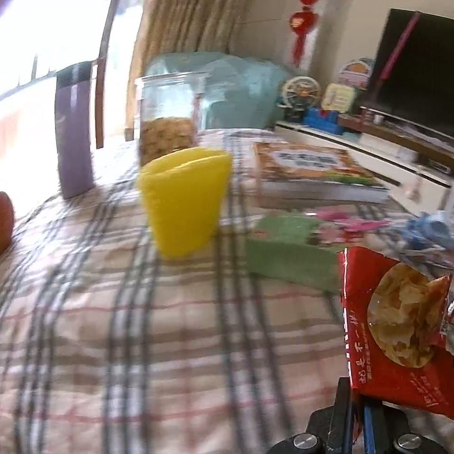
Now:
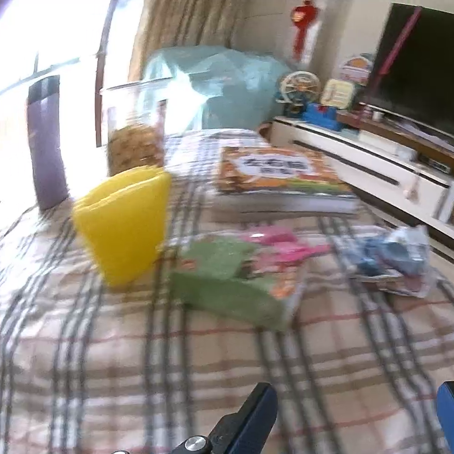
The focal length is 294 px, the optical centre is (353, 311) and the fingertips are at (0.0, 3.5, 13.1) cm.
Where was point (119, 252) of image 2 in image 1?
[182, 223]
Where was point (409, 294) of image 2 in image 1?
[450, 266]
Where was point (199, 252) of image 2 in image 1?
[267, 225]
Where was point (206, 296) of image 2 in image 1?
[279, 263]
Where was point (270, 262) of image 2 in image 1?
[335, 234]
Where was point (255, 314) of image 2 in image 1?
[326, 279]
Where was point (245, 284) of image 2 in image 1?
[322, 250]
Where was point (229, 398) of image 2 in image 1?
[312, 352]
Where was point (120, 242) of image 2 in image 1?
[186, 212]
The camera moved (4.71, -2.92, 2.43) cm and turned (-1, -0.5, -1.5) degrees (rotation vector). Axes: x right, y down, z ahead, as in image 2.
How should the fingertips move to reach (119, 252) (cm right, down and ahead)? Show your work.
Same point in image 1: (182, 223)
Lens distortion: too large to triangulate
Depth ≈ 15.8 cm
Right of the camera ≈ -16.9 cm
Down from the camera ≈ -4.3 cm
From the fingertips = (right, down, depth) − fingertips = (-16.9, -4.3, 15.8) − (0.0, 3.5, 13.1) = (-16.9, -7.8, 2.7) cm
Between the fingers? no
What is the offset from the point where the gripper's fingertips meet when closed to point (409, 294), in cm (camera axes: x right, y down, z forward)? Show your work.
Same point in image 1: (450, 266)
Lens distortion: too large to triangulate
Depth ≈ 22.9 cm
Right of the camera = (x − centre x) × depth ÷ focal length = (409 − 353) × 22.9 ÷ 294 = 4.4 cm
Down from the camera = (y − centre y) × depth ÷ focal length = (294 − 311) × 22.9 ÷ 294 = -1.3 cm
From the fingertips = (right, down, depth) − fingertips = (4.4, -1.3, 22.9) − (0.0, 3.5, 13.1) = (4.4, -4.8, 9.8) cm
Between the fingers? no
